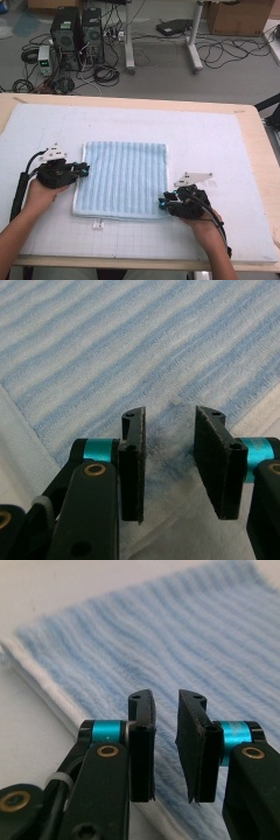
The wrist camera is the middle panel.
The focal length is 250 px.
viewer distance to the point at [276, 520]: 5.2cm
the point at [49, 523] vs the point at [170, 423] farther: the point at [170, 423]
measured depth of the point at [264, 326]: 13.6cm
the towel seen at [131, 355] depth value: 13.8cm
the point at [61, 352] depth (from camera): 14.7cm
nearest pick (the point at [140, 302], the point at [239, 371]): the point at [239, 371]
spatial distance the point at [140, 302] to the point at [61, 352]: 5.8cm
